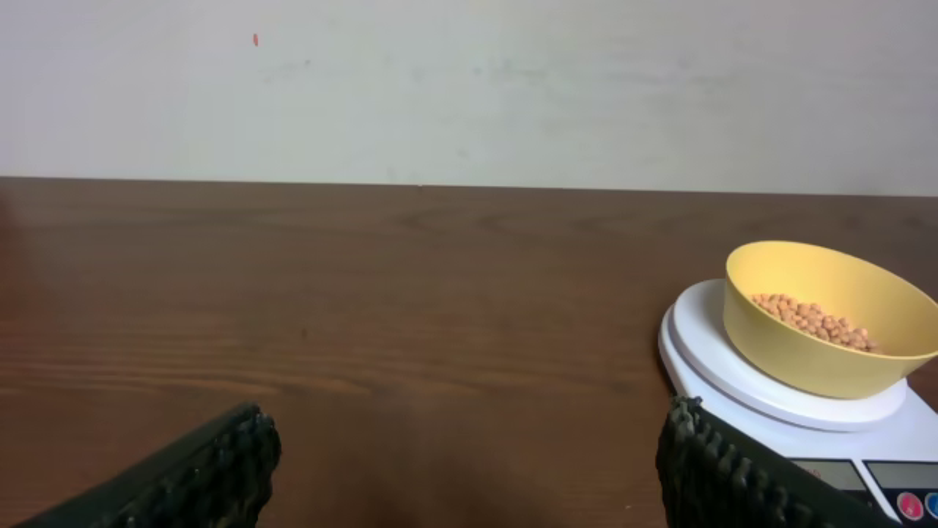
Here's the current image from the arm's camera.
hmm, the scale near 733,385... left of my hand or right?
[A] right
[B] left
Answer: [A]
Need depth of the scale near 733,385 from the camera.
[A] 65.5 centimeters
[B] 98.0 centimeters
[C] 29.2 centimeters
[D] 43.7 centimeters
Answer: [C]
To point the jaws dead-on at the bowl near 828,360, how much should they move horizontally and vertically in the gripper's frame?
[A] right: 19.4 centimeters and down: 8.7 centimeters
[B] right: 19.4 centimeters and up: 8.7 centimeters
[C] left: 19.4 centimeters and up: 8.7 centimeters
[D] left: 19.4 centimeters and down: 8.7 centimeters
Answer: [A]
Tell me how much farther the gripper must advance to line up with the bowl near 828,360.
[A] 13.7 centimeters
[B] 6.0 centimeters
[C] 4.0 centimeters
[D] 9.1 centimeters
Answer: [A]
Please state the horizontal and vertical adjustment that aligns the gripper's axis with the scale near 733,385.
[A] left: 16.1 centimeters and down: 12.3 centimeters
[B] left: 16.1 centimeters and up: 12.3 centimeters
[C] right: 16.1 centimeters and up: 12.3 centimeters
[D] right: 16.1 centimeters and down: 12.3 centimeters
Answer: [D]
